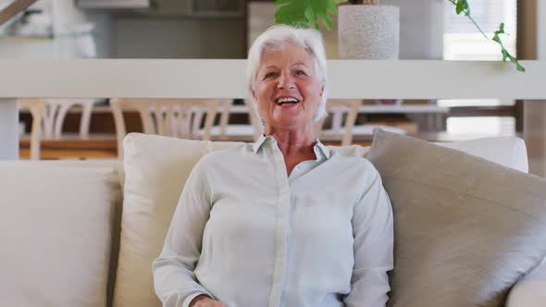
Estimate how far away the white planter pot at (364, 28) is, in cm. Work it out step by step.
Opposite edges: (337, 32), (399, 32)
Actual size: about 19.2 cm
Size in pixels = 399 - 337 = 62 px
Focal length: about 710 px
Distance from the camera = focal length * actual size / size in pixels = 710 * 19.2 / 62 = 219.9 cm
